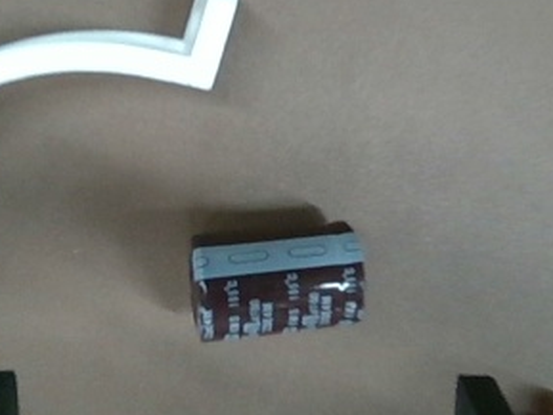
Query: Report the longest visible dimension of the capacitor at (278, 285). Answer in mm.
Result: 48 mm.
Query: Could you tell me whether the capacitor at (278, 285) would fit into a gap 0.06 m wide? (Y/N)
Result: Y
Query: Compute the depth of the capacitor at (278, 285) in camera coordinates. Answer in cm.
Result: 20.0 cm.
